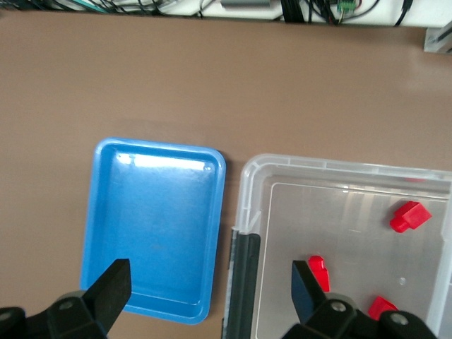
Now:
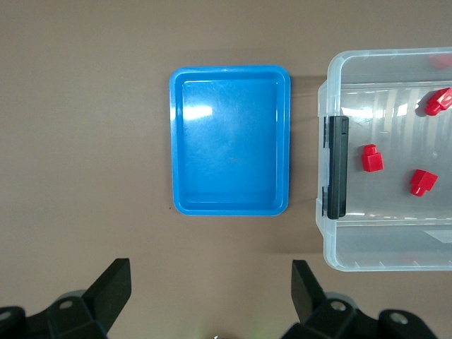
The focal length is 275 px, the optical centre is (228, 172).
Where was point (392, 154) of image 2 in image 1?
[346, 271]
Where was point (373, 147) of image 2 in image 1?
[319, 260]
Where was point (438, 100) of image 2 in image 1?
[405, 216]
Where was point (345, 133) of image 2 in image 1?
[254, 255]
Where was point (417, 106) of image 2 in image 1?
[381, 216]
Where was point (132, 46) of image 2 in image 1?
[69, 106]
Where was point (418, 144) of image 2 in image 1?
[380, 264]
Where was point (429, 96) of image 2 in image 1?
[397, 207]
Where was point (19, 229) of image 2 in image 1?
out of view
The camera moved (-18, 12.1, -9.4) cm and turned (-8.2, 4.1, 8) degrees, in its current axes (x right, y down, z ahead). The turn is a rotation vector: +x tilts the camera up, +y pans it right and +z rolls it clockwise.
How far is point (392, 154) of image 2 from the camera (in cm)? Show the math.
Same point in image 1: (346, 271)
Lens distortion: small
With the camera's turn undone = (346, 271) rotated by (8.2, -4.1, -8) degrees = (329, 212)
Parallax in x = 329 − 392 = -63 px
Pixels from centre = 329 − 228 = 101 px
Depth = (focal length × move right − pixels from centre × move ahead) / parallax = (275 × (-18) − 101 × (-9.4)) / (-63) = (-4950 − (-949.4)) / (-63) = -4000.6 / (-63) = 63.5 cm
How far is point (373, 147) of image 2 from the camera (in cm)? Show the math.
Same point in image 1: (319, 260)
Lens distortion: small
With the camera's turn undone = (319, 260) rotated by (8.2, -4.1, -8) degrees = (303, 206)
Parallax in x = 303 − 373 = -70 px
Pixels from centre = 303 − 228 = 75 px
Depth = (focal length × move right − pixels from centre × move ahead) / parallax = (275 × (-18) − 75 × (-9.4)) / (-70) = (-4950 − (-705)) / (-70) = -4245 / (-70) = 60.6 cm
